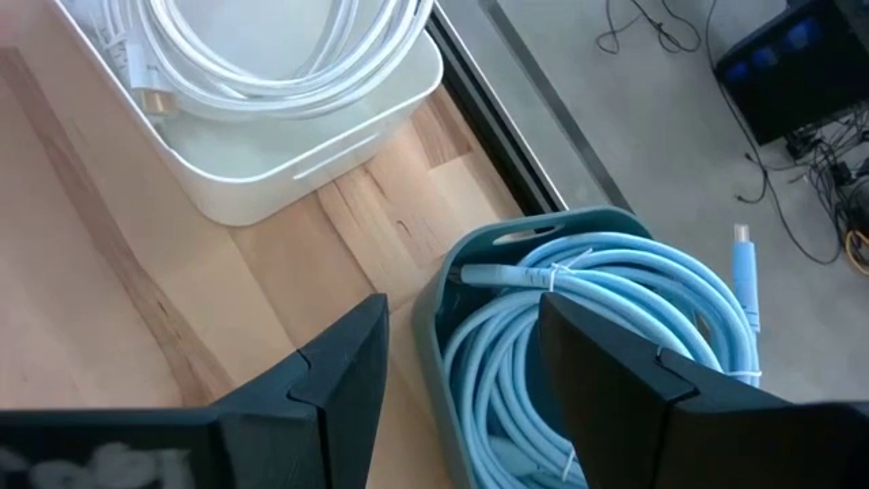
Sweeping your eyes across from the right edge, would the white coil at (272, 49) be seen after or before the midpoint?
After
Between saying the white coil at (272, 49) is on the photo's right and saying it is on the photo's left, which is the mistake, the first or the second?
The first
